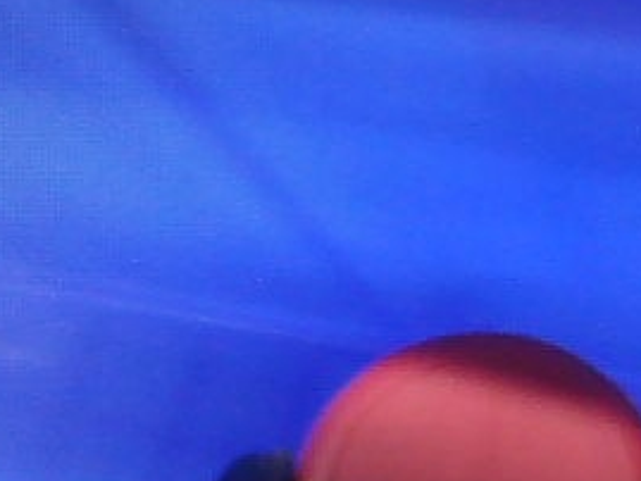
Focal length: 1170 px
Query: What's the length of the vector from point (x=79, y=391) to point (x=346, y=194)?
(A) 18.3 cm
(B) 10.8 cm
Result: B
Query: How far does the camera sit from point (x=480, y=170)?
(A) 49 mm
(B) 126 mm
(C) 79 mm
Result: B
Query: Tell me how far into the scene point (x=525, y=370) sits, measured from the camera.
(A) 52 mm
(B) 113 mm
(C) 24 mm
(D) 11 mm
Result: B
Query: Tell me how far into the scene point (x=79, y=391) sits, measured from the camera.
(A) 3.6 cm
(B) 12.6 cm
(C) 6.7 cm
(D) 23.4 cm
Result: D
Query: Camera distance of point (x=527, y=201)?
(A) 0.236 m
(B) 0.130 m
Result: B
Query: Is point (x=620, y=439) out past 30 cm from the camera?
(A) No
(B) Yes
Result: A
